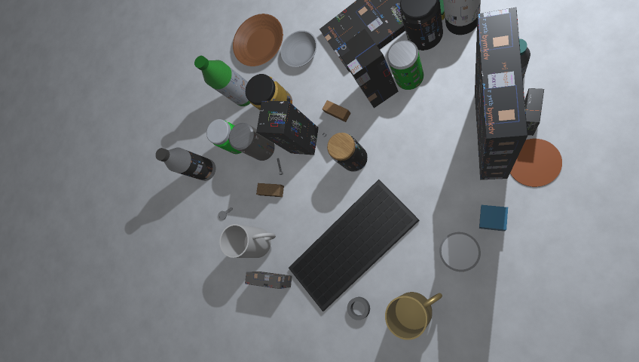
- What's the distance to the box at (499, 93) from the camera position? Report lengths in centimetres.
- 60 centimeters
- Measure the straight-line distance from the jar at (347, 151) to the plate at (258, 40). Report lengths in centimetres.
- 48 centimeters
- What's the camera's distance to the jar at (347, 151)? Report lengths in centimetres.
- 88 centimeters
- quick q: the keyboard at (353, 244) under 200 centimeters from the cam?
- yes
